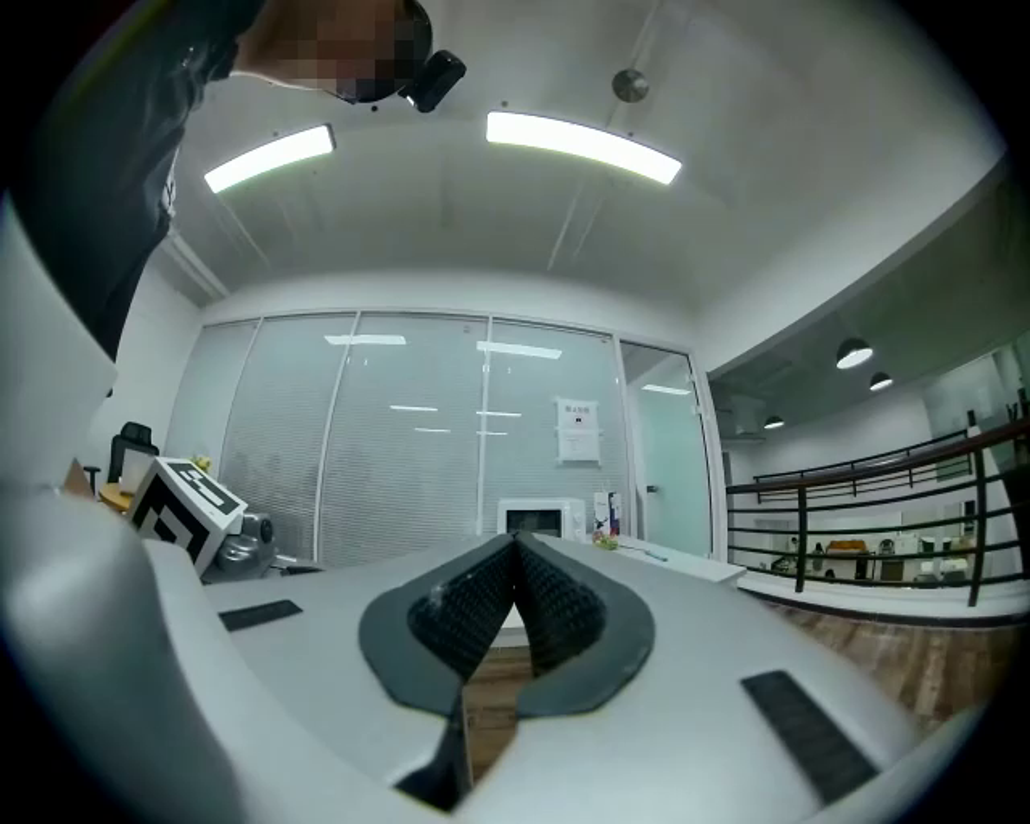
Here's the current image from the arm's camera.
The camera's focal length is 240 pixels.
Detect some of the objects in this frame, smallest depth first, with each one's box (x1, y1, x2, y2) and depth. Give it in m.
- white box: [592, 492, 610, 536], 1.420 m
- white paper sign: [557, 398, 600, 462], 1.726 m

